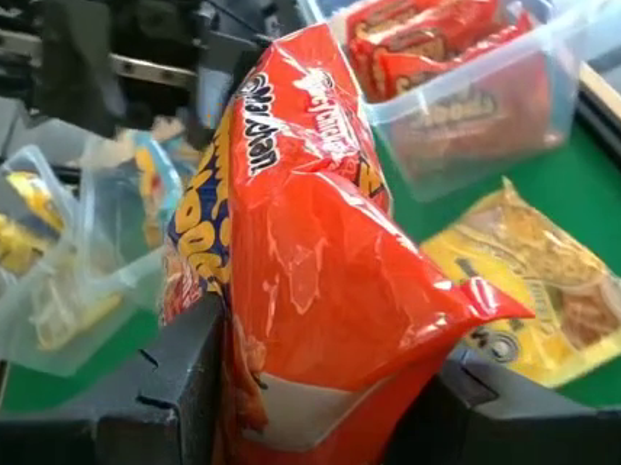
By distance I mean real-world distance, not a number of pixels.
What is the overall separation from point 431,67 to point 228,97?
248 millimetres

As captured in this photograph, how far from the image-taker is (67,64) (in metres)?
0.207

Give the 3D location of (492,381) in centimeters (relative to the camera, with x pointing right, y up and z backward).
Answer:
(2.5, -2.1, -6.8)

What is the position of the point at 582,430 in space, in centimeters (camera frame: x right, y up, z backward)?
(2.4, -1.8, -4.5)

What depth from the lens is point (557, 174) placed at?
44.1 cm

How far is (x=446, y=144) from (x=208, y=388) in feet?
1.209

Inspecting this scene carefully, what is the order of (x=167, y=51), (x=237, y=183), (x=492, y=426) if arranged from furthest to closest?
(x=167, y=51) → (x=237, y=183) → (x=492, y=426)

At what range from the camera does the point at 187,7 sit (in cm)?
24.2

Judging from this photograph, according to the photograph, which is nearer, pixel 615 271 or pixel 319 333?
pixel 319 333

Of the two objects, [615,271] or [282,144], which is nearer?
[282,144]

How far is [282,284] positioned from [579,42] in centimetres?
35.5

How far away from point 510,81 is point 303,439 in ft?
1.180

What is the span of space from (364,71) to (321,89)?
39.6 centimetres

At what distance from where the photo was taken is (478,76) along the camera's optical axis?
0.340 m

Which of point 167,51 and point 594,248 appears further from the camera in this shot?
point 594,248

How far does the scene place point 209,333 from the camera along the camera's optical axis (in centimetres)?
8.1

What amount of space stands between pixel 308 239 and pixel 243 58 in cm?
19.2

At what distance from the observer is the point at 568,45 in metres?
0.345

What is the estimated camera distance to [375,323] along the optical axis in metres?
0.067

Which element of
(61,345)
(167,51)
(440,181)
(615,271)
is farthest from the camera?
(61,345)

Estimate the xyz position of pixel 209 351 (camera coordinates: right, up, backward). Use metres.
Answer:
(-0.017, -0.020, -0.079)

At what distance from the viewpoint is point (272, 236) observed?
78mm

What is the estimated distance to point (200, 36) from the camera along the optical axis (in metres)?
0.246
